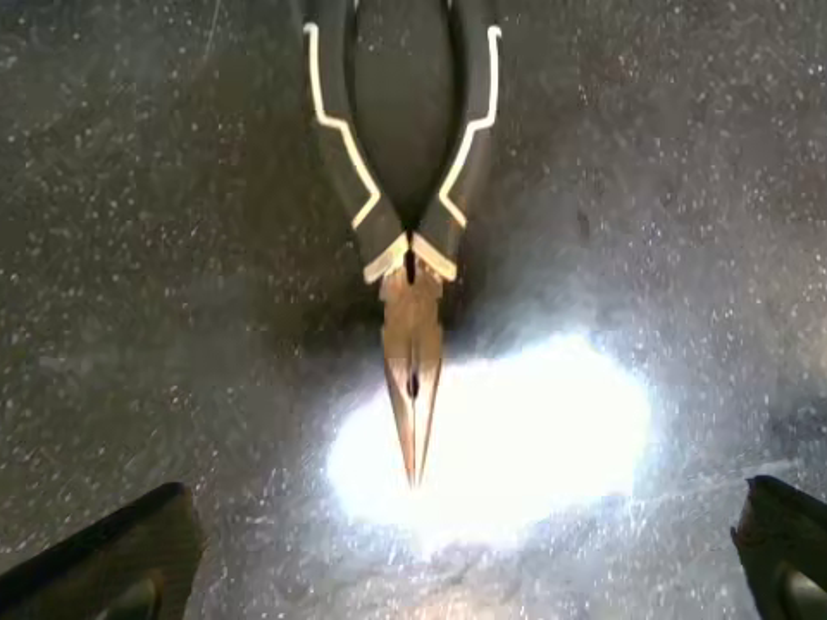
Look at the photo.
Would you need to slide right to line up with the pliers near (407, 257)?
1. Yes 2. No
2.
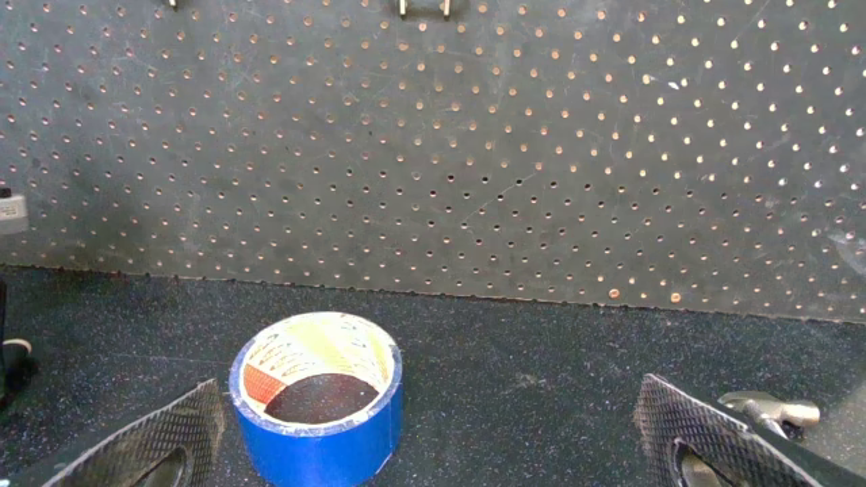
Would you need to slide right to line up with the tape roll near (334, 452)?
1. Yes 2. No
2.
